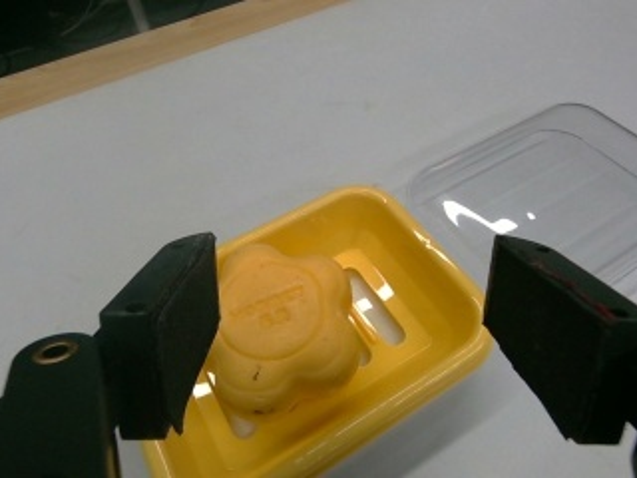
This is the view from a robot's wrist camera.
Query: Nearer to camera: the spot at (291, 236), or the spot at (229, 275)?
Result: the spot at (229, 275)
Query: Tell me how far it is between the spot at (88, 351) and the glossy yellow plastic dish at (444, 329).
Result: 5.6 inches
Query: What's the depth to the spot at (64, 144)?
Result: 10.6 inches
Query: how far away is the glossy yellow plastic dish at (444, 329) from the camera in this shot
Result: 6.9 inches
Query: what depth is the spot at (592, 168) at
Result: 9.8 inches
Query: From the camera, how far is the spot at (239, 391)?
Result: 5.4 inches
